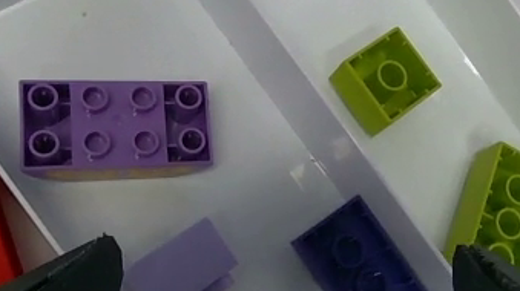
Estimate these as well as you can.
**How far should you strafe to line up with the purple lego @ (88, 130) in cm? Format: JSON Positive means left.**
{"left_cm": 6.8}

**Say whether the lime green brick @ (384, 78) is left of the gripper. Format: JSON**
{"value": false}

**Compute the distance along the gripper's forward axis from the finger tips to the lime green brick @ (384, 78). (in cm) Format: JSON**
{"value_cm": 11.7}

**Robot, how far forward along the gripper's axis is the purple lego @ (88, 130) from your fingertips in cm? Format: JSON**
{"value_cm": 5.8}

